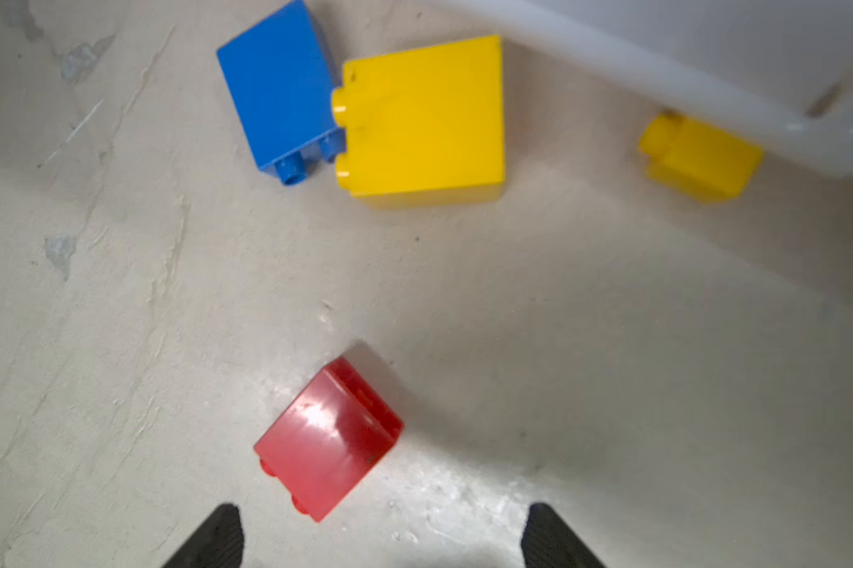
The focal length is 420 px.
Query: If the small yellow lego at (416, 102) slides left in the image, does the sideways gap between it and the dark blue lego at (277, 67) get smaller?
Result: Yes
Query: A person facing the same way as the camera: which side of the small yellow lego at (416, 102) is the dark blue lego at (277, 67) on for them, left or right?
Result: Left
